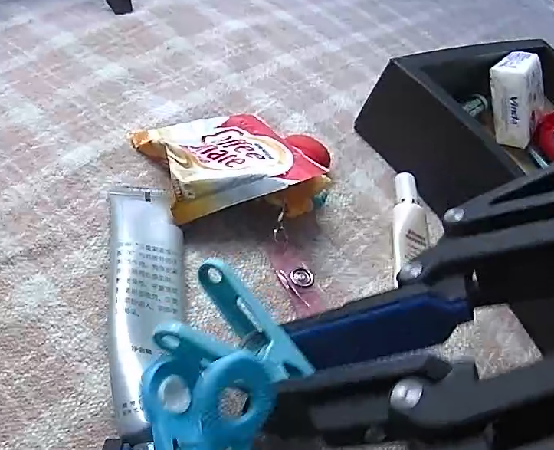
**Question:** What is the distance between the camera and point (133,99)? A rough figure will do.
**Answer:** Estimated at 21 cm.

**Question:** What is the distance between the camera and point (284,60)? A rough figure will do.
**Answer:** Estimated at 27 cm.

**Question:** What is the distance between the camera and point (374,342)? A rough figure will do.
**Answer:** Estimated at 13 cm.

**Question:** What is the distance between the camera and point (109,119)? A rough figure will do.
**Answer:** Estimated at 19 cm.

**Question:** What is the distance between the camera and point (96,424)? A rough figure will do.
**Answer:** Estimated at 12 cm.

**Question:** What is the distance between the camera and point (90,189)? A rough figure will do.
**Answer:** Estimated at 17 cm.

